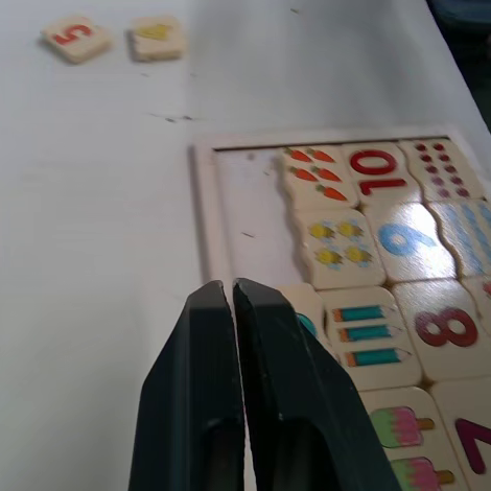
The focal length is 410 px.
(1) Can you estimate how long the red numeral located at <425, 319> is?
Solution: 2.2 cm.
